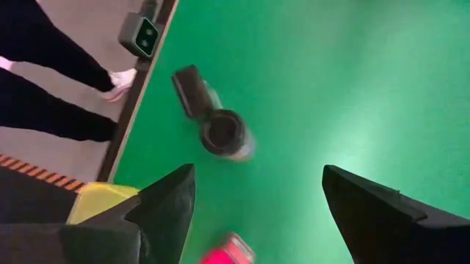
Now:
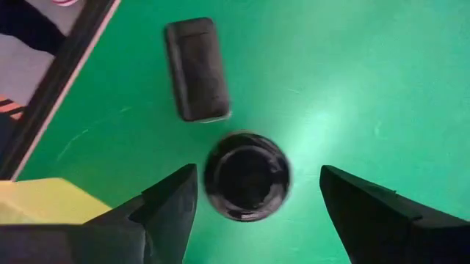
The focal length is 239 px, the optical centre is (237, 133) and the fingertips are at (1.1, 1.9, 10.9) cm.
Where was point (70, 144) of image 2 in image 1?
[133, 170]
